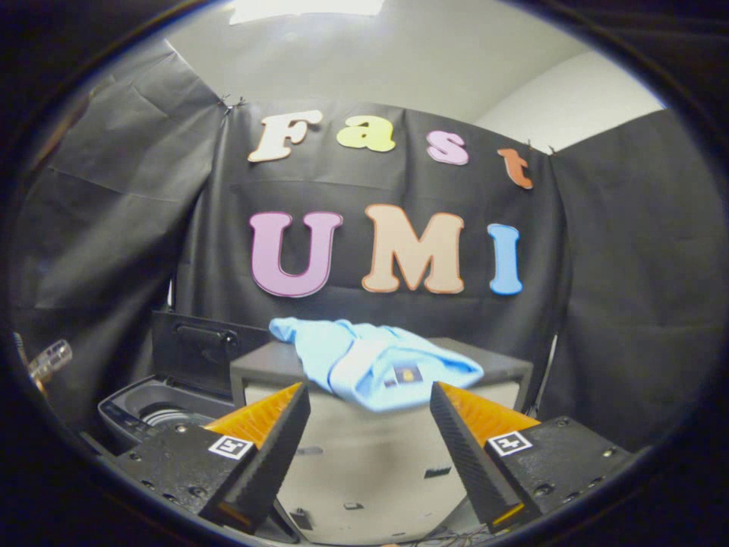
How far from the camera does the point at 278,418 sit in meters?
0.096

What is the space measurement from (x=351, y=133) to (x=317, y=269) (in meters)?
0.632

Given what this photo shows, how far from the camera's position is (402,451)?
22.0 centimetres

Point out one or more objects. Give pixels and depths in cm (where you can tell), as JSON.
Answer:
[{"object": "shirt", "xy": [373, 365]}, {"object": "washer", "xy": [149, 410]}, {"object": "cabinet", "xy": [370, 448], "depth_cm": 21.8}]

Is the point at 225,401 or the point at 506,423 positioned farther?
the point at 225,401

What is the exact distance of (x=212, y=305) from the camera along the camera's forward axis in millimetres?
695

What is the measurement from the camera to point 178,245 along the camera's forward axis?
0.659 m

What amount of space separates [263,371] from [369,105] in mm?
1197

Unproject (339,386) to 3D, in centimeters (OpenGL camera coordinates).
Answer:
(-2.5, -12.2, -21.2)

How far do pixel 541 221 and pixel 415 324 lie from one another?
30.14 inches

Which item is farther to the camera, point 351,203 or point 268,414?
point 351,203

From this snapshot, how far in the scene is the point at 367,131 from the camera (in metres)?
0.847

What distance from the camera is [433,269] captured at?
77.9 cm

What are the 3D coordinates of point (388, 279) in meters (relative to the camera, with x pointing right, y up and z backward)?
(0.073, -0.022, -0.762)

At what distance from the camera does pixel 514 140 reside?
96.8 cm

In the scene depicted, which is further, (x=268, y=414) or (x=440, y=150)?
(x=440, y=150)

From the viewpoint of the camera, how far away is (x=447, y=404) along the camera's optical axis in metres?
0.110

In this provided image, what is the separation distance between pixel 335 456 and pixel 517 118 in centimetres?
217.3
